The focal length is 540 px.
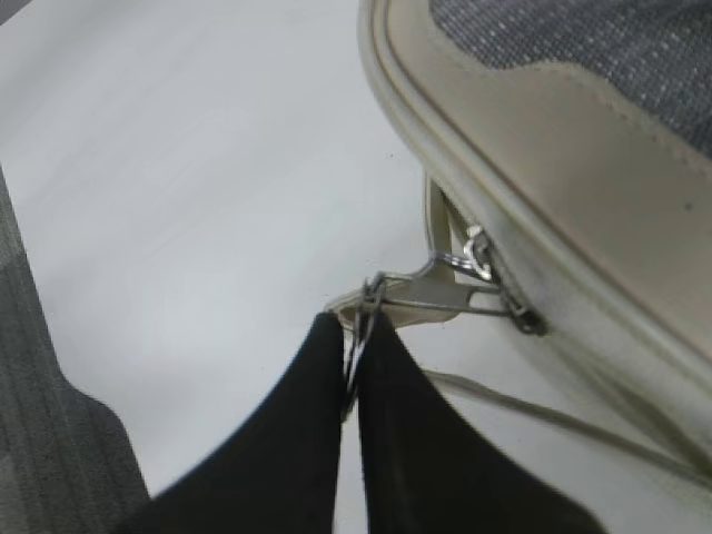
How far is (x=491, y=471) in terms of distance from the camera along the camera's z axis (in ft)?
0.216

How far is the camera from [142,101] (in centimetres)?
34.0

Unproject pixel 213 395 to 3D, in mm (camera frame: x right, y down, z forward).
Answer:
(-64, 65, 241)

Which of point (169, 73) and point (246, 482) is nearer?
point (246, 482)

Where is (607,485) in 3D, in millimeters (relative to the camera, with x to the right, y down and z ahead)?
(77, 74, 170)

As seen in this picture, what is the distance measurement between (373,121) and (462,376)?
5.11 inches

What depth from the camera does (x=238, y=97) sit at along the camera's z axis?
0.308 metres

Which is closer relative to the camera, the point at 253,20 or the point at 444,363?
the point at 444,363

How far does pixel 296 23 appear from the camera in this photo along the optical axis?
313 mm

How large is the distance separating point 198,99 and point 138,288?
11.6 centimetres

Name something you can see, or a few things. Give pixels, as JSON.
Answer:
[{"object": "cream zip track", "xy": [587, 372]}, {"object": "loose cream cord", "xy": [534, 413]}]

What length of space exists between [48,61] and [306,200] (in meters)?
0.268

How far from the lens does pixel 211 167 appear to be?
295mm

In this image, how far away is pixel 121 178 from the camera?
0.320 m

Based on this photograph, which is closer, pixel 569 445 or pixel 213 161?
pixel 569 445

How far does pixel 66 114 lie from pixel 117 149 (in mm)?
67

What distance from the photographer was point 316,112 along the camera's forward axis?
0.282m

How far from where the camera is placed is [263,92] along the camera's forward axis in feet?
0.993
